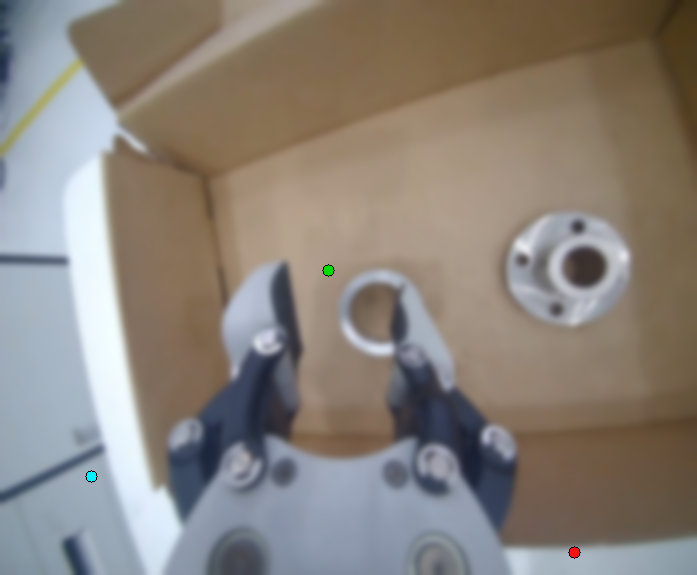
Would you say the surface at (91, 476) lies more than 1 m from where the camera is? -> no
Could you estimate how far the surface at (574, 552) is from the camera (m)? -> 0.102
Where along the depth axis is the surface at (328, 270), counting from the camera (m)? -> 0.174
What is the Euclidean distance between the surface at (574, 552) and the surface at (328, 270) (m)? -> 0.192
